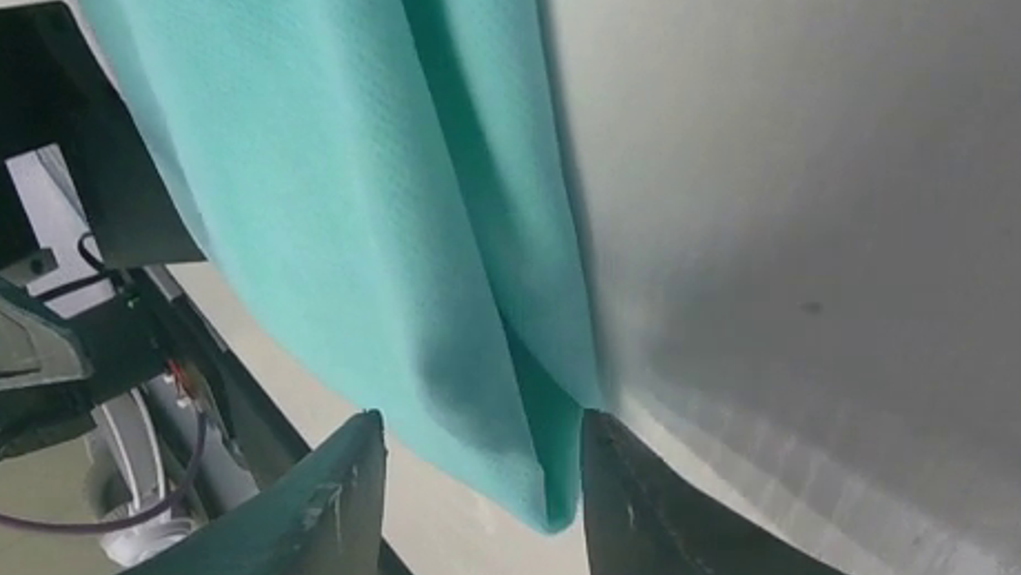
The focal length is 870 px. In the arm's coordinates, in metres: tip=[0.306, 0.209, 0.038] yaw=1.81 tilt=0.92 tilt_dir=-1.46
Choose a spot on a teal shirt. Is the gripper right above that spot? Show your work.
Teal shirt: at (334, 78)
Spot straight below the gripper: (580, 373)
Gap right in the image ≈ -0.041 m
Gap up in the image ≈ 0.049 m
Image right, in the arm's axes = (cos(yaw), sin(yaw)) = (cos(1.81), sin(1.81)) = (-0.237, 0.972)
Image up, in the arm's axes = (-sin(yaw), cos(yaw)) = (-0.972, -0.237)
Move = gap right × image right + gap up × image up = -0.041 × (-0.237, 0.972) + 0.049 × (-0.972, -0.237) = (-0.038, -0.051) m
New position = tip + move = (0.306, 0.209) + (-0.038, -0.051) = (0.268, 0.158) m
Distance to move = √((-0.038)² + (-0.051)²) = 0.064 m
Lined up (within 0.02 m)? 0.064 ≥ 0.02, so no
